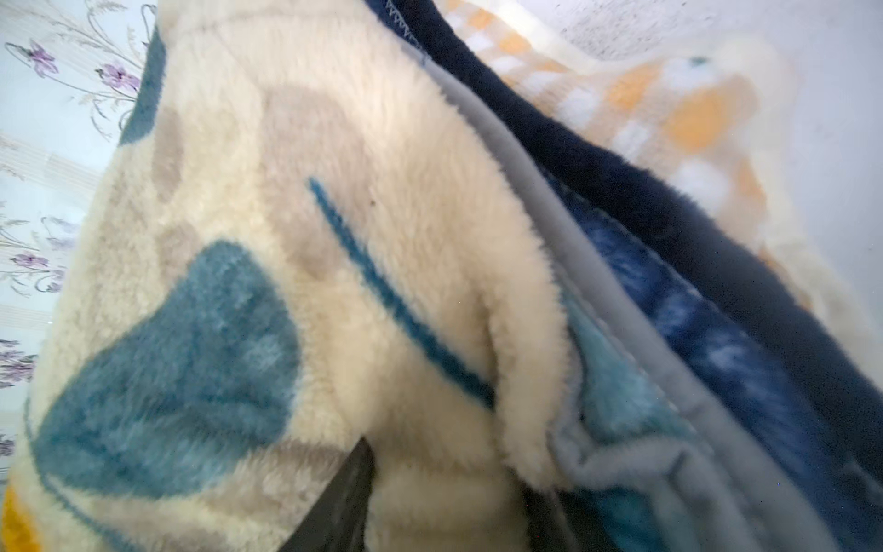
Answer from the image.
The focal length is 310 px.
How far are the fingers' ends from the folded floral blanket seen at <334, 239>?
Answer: 3 in
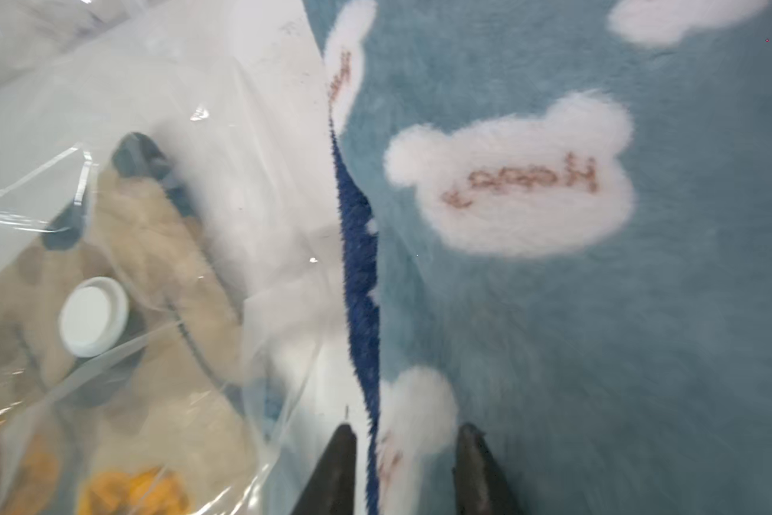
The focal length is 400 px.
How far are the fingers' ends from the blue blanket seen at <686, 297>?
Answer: 3 in
